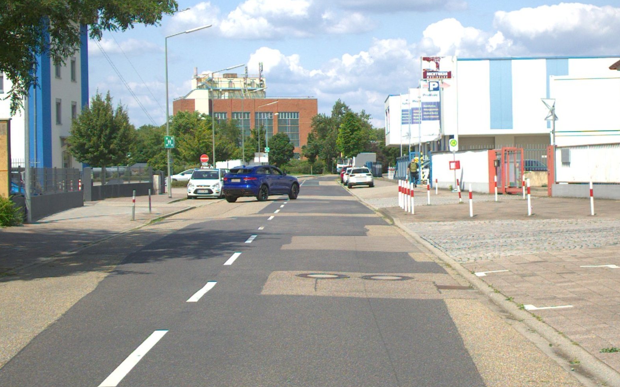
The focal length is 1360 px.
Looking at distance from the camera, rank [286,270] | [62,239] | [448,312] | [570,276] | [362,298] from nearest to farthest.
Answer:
1. [448,312]
2. [362,298]
3. [570,276]
4. [286,270]
5. [62,239]

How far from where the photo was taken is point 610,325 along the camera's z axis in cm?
1336

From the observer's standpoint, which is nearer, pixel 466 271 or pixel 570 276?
pixel 570 276

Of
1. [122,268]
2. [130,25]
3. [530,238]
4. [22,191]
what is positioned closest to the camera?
[122,268]

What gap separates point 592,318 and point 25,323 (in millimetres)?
5912

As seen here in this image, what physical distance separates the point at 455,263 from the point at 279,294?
6174mm

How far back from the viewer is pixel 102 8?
70.5 ft

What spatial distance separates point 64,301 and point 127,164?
62.1 meters

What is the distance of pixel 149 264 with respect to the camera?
2293 centimetres

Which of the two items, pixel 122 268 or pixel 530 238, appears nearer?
pixel 122 268

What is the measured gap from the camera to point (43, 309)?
15830 mm

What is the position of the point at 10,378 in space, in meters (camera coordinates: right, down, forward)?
(-2.21, 1.35, 10.06)

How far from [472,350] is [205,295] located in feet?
19.1

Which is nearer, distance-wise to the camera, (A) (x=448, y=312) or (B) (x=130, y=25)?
(A) (x=448, y=312)

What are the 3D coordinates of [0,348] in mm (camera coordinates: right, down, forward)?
(-2712, 1346, 11942)

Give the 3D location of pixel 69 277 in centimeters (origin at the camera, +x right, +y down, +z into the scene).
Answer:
(-372, 129, 2102)

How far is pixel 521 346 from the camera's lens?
480 inches

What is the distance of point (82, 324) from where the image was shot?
546 inches

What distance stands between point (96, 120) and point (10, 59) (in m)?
54.4

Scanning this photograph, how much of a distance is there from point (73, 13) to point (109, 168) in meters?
56.8

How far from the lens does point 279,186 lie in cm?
6233

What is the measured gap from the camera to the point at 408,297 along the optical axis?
674 inches

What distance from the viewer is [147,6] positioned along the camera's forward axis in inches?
863
